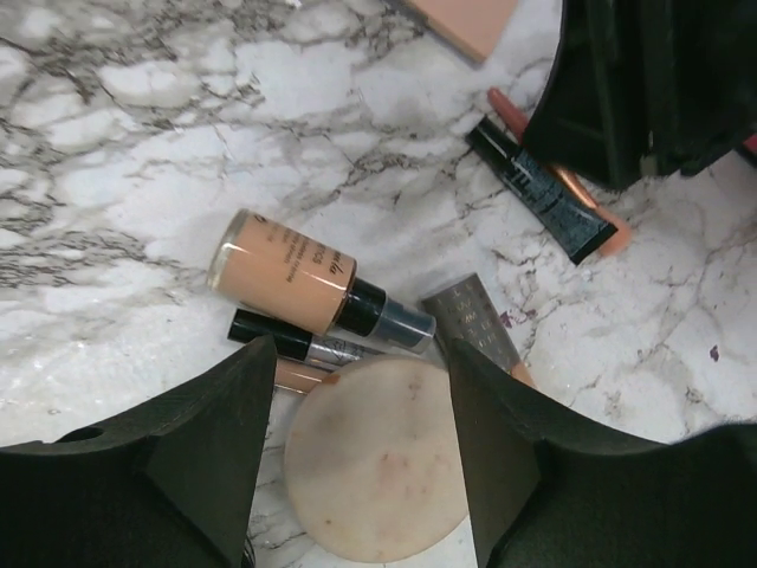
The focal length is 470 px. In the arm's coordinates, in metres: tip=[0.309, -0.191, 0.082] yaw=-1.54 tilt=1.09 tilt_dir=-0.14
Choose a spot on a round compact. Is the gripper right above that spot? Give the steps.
Round compact: at (371, 456)
Spot straight below the gripper: (327, 356)
Error right in the picture ≈ 0.019 m
Error up in the picture ≈ -0.042 m
Picture right, in the arm's axes = (cos(yaw), sin(yaw)) = (cos(-1.54), sin(-1.54)) = (0.031, -1.000)
Picture up, in the arm's axes = (-sin(yaw), cos(yaw)) = (1.000, 0.031)
Move = error right × picture right + error up × picture up = 0.019 × (0.031, -1.000) + (-0.042) × (1.000, 0.031) = (-0.041, -0.020) m
New position = tip + move = (0.309, -0.191) + (-0.041, -0.020) = (0.268, -0.211) m
Length of the move = √((-0.041)² + (-0.020)²) = 0.046 m
Lined up (within 0.02 m)? 0.046 ≥ 0.02, so no
